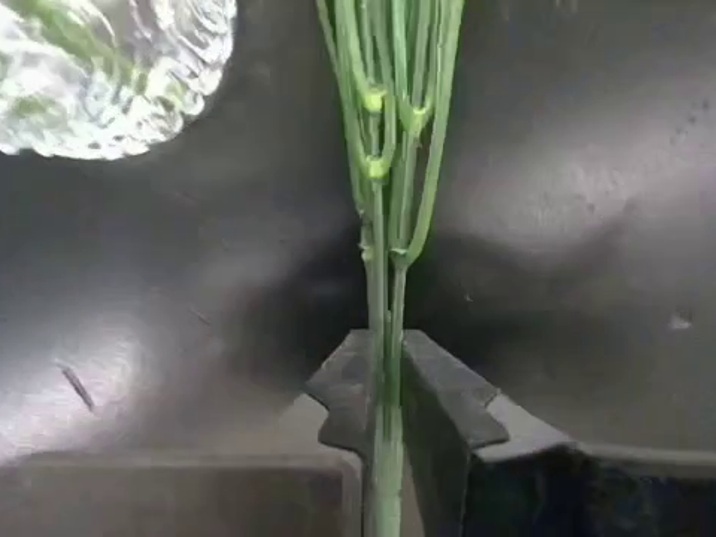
Estimate how far from the lens point (498,140) is.
Answer: ~10.9 cm
Using depth, how far is point (498,140) from point (242,185)?
Answer: ~5.8 cm
Find the depth of point (242,185).
Answer: ~10.7 cm
At what distance from the camera does point (225,30) appear?
Answer: ~10.1 cm
What's the depth of point (594,87) in this frame?
Answer: ~10.8 cm
How far apart are point (225,30) and point (284,379) in real space, point to point?
Answer: ~7.8 cm
Kindly provide the distance between point (594,87) and point (457,215).
Answer: ~4.1 cm
